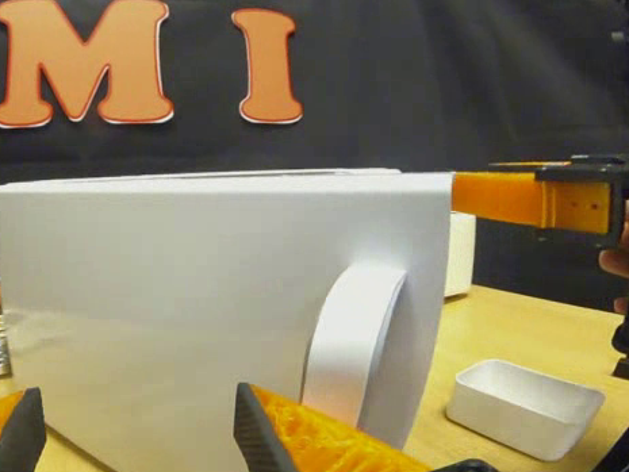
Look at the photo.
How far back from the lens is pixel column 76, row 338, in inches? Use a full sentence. Seen from the camera, pixel column 76, row 338 lies at a depth of 9.9 in.
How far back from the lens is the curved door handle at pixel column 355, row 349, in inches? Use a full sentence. Seen from the camera, the curved door handle at pixel column 355, row 349 lies at a depth of 5.5 in.
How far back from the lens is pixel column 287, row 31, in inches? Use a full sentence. Seen from the camera, pixel column 287, row 31 lies at a depth of 35.8 in.
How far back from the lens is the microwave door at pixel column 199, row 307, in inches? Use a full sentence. Seen from the camera, the microwave door at pixel column 199, row 307 lies at a depth of 7.8 in.
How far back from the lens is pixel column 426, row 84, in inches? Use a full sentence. Seen from the camera, pixel column 426, row 84 lies at a depth of 41.1 in.
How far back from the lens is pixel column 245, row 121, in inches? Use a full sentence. Seen from the camera, pixel column 245, row 121 lies at a depth of 35.0 in.
